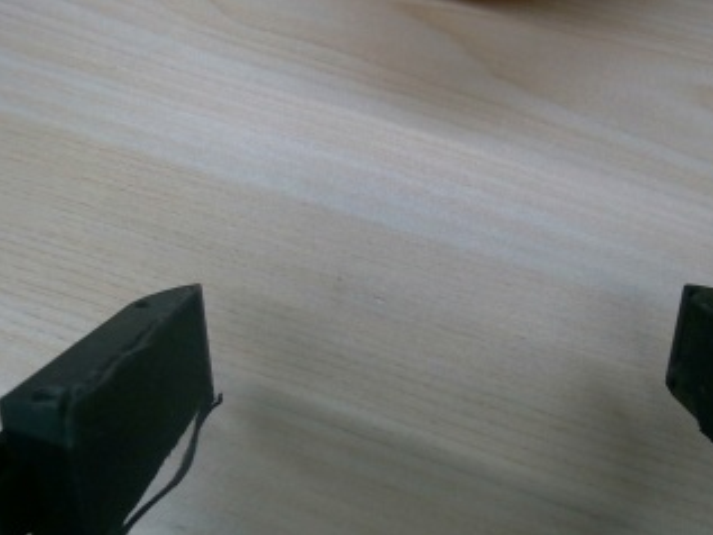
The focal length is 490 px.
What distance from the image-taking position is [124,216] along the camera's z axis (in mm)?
127

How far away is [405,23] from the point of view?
141mm

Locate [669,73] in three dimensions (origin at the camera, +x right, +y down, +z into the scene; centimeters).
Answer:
(8.7, -5.4, 12.9)

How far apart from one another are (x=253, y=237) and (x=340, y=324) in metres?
0.031

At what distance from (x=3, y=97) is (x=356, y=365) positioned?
12.4cm

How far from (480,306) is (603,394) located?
33 mm

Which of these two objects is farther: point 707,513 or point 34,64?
point 34,64

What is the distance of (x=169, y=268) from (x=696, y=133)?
139mm

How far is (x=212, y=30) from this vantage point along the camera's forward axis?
0.145 meters

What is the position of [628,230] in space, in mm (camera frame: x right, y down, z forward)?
(67, -9, 114)

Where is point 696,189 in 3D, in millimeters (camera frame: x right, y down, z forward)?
(86, -20, 117)

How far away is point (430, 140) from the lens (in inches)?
5.02

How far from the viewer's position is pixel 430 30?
0.140m

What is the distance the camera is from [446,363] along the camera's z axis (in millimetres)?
108

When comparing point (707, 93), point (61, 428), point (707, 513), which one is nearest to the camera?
point (61, 428)

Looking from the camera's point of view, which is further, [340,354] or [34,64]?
[34,64]

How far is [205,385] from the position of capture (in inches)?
3.42

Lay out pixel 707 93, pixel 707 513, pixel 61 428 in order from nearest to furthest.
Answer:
pixel 61 428, pixel 707 513, pixel 707 93

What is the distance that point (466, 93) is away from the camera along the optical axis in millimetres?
131

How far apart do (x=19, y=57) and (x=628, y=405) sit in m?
0.185

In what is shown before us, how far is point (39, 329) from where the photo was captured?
11.8 centimetres

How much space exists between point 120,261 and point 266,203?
1.48 inches

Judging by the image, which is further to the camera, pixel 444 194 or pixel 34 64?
pixel 34 64
